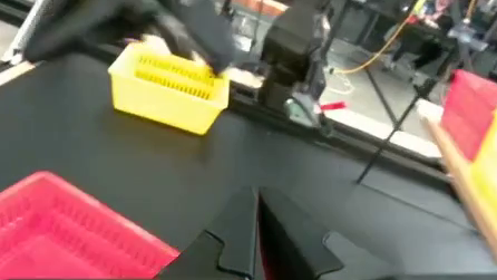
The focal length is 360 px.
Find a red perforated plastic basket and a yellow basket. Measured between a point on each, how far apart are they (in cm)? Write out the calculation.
Red perforated plastic basket: pixel (42, 233), depth: about 29.1 cm
Yellow basket: pixel (168, 89), depth: about 47.1 cm
Difference across the image: about 15.9 cm
Depth difference = 47.1 - 29.1 = 18.0 cm
Total distance = sqrt(difference across the image^2 + depth difference^2) = sqrt(15.9^2 + 18.0^2) = 24.0 cm
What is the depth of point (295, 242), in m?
0.07
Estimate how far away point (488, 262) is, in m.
0.48
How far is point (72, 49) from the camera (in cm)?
23.1
